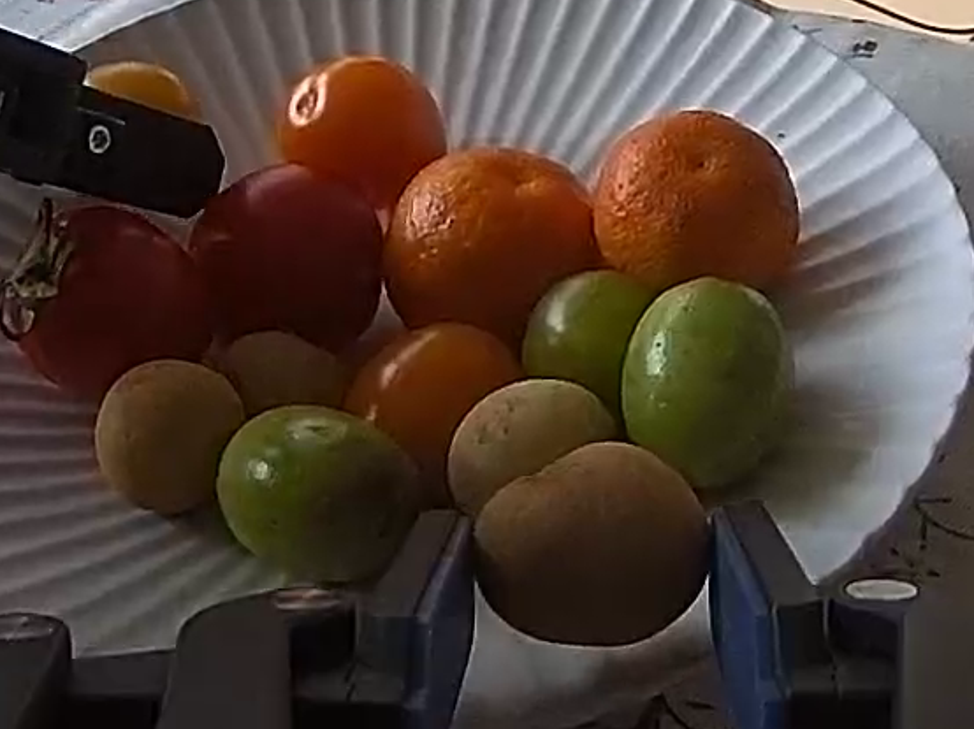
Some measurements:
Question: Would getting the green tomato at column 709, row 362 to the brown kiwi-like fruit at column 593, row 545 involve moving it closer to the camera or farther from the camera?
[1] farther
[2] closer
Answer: 2

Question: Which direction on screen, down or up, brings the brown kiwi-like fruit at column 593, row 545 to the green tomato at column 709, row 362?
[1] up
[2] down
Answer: 1

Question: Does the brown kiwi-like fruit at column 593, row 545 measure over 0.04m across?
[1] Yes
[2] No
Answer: 2

